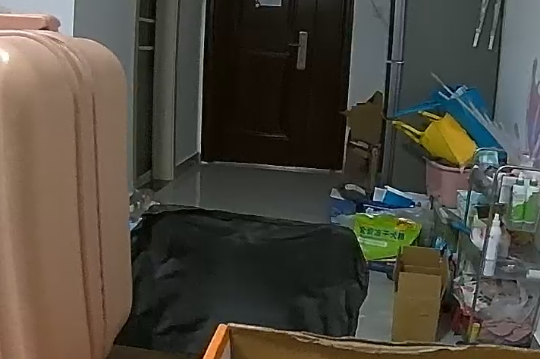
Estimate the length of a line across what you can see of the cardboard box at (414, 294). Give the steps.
Actual span ≈ 17.4 cm
Edge pixels: (395, 293), (443, 296)
Apparent span = √((443 − 395)² + (296 − 293)²) = 48 px
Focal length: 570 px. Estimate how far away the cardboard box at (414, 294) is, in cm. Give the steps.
Depth = focal length × actual span ÷ apparent span = 570 × 17.4 ÷ 48 = 206.6 cm
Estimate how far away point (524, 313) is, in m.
1.883
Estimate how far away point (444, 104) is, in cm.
240.8
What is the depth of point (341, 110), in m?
4.519
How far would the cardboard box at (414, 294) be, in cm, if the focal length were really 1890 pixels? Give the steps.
Depth = focal length × actual span ÷ apparent span = 1890 × 17.4 ÷ 48 = 685.1 cm
